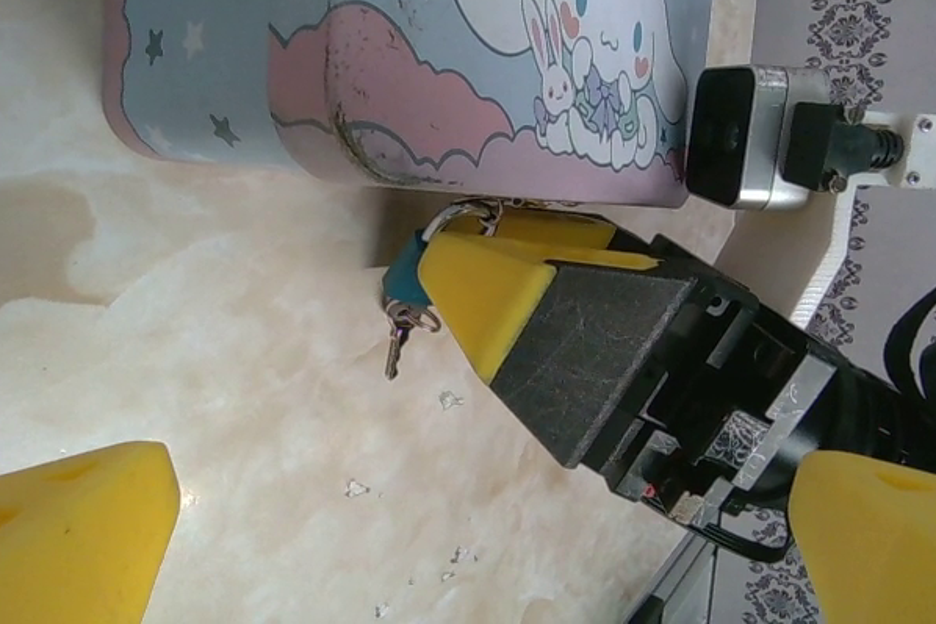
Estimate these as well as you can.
The padlock near (403, 283) is located 97 mm from the end effector's fingertips.
The Euclidean distance from the gripper fingertips to the small key near (395, 347) is 122 mm.
